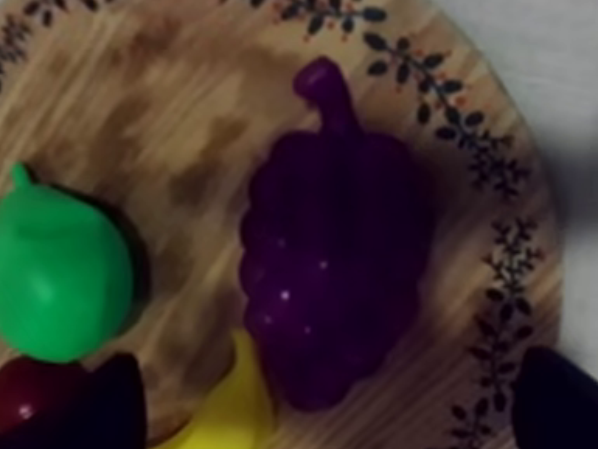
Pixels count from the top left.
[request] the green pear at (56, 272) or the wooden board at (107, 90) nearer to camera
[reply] The green pear
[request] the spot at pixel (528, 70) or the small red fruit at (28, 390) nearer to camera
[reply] The spot at pixel (528, 70)
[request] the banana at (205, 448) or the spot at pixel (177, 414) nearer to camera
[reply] The banana at (205, 448)
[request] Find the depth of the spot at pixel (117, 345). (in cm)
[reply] About 28.3 cm
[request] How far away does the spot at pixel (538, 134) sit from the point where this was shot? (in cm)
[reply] About 22.0 cm
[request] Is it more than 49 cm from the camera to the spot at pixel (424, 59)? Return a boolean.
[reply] False
